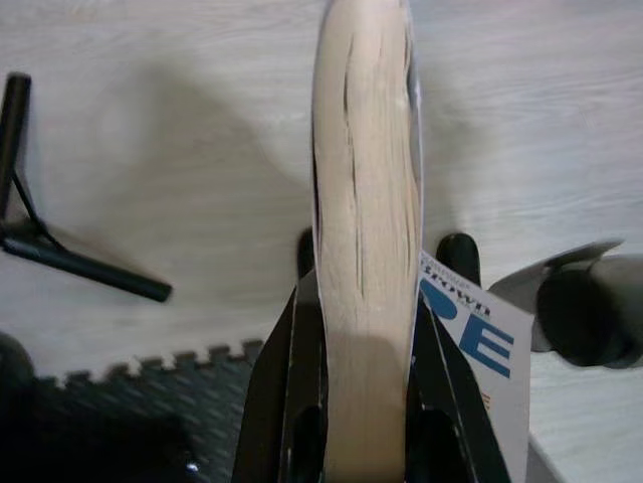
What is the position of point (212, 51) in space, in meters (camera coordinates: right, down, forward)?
(-0.170, -0.282, 0.620)

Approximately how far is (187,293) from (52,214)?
22.9 cm

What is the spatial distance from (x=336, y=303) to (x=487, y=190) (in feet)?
2.089

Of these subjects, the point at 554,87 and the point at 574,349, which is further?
the point at 554,87

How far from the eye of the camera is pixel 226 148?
0.627 meters

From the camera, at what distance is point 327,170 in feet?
0.226

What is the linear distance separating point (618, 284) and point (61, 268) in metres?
0.617

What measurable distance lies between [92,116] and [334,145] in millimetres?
666

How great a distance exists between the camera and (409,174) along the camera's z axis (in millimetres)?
69

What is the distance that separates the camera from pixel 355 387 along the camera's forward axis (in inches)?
2.59

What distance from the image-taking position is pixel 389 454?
0.066 meters

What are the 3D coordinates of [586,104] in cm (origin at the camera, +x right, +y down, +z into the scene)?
(42.5, -21.7, 66.2)

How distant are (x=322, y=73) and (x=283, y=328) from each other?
4.6cm

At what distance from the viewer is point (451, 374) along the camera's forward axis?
6.7 cm

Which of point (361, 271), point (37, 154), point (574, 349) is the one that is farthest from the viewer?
point (37, 154)

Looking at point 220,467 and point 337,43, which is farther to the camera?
point 220,467

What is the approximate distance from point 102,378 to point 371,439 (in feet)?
2.142

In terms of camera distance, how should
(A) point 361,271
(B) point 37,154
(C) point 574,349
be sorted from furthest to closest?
(B) point 37,154
(C) point 574,349
(A) point 361,271

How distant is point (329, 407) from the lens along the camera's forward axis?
0.067 meters

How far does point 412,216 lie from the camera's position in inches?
2.68

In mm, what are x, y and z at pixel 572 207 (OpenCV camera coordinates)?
(399, -49, 657)

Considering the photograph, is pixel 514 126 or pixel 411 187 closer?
pixel 411 187

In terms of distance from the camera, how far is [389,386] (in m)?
0.066
